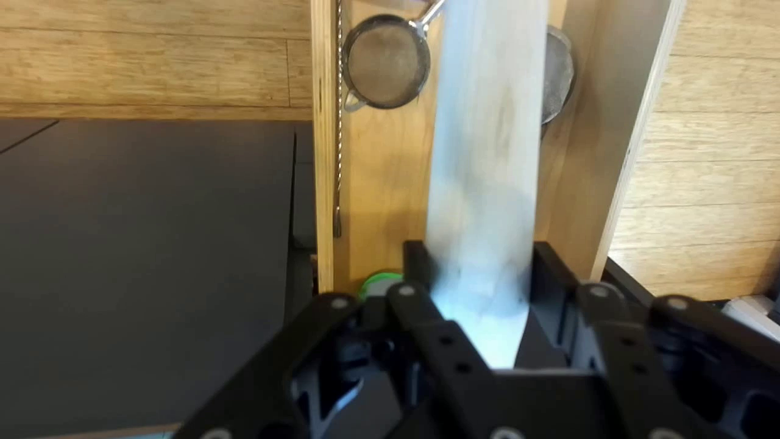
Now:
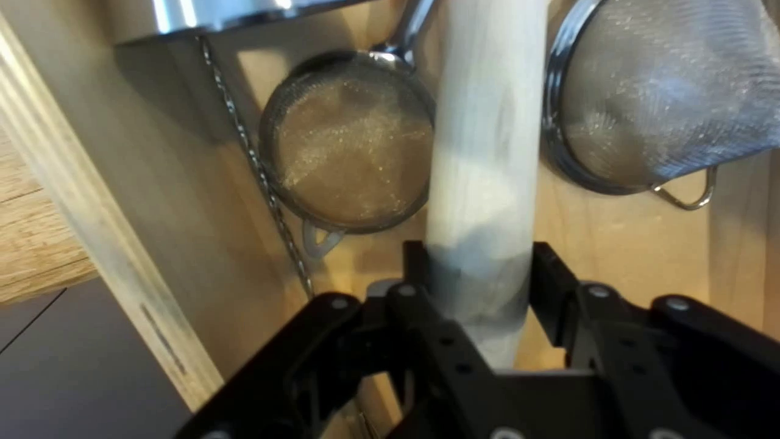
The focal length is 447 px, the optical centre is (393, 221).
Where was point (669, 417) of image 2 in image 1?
on the gripper
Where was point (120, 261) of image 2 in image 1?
[321, 60]
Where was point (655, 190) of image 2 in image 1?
hidden
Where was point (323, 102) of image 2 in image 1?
[381, 37]
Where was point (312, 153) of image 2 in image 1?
[367, 59]
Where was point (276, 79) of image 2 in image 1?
[363, 18]
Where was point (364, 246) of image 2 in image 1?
[373, 115]
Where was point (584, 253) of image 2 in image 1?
hidden
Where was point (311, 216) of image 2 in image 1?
[355, 90]
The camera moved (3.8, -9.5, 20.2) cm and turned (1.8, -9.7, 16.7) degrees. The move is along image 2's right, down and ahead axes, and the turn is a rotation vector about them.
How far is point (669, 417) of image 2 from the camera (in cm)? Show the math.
Match in image 1: it moves with the camera, so can't triangulate
Depth ≈ 7.3 cm
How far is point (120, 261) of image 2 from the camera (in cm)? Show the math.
Match in image 1: (321, 60)
Lens distortion: small
With the camera's turn undone = (321, 60) rotated by (-1.8, 9.7, -16.7) degrees = (357, 94)
Parallax in x = 357 - 120 = 237 px
Pixels from centre = 357 - 393 = -36 px
Depth = (focal length × move right - pixels from centre × move ahead) / parallax = (447 × 3.8 - (-36) × 20.2) / 237 = (1698.6 - (-727.2)) / 237 = 2425.8 / 237 = 10.2 cm
